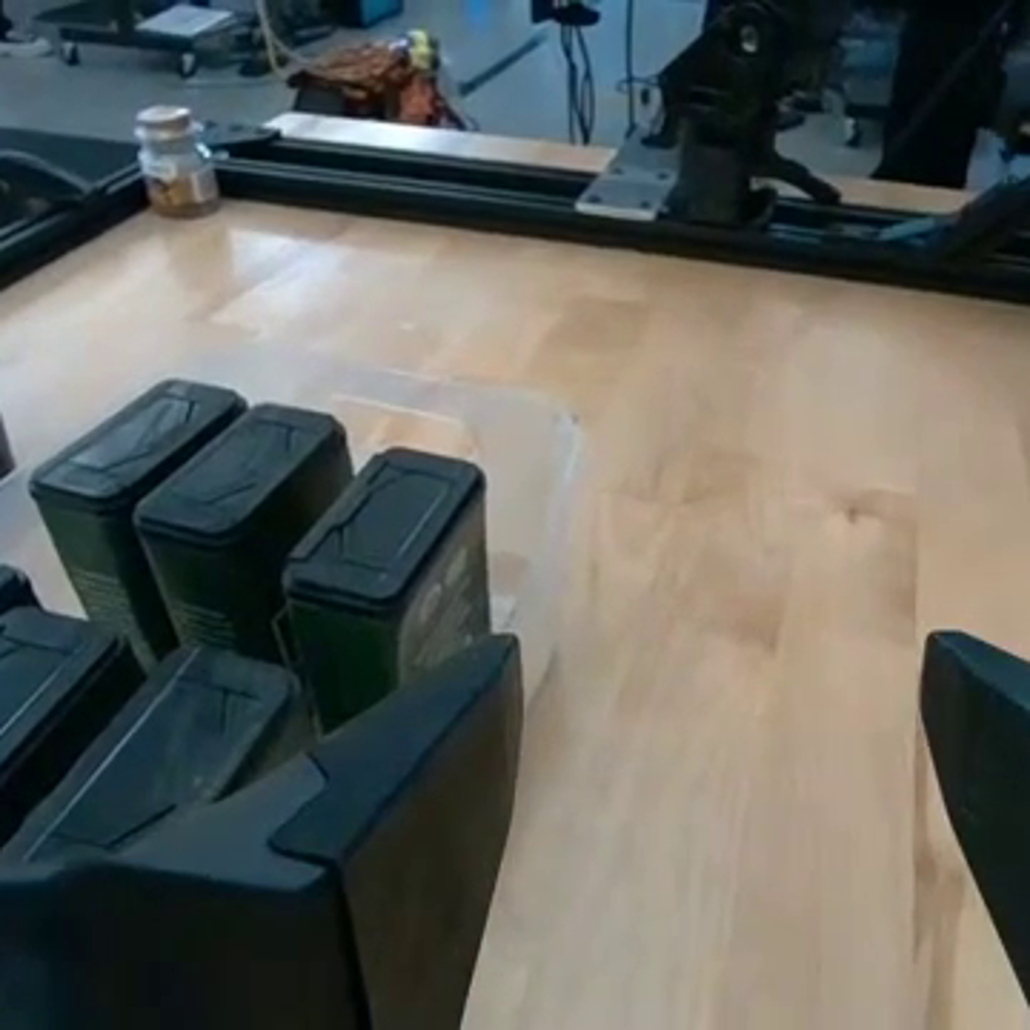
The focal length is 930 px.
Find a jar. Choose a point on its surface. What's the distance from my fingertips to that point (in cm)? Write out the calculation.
Where the fingertips would meet: pixel (711, 687), depth ≈ 11.0 cm
Jar: pixel (175, 155), depth ≈ 56.5 cm
Ahead = object depth - fingertip depth = 56.5 - 11.0 = 45.5 cm
Right of the fingertips ≈ -28.6 cm
Down from the fingertips ≈ -24.6 cm
Distance = √(ahead² + right² + down²) = √(45.5² + (-28.6)² + (-24.6)²) = 59.1 cm
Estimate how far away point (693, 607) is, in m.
0.330
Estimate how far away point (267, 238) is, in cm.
56.7
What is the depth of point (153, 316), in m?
0.486
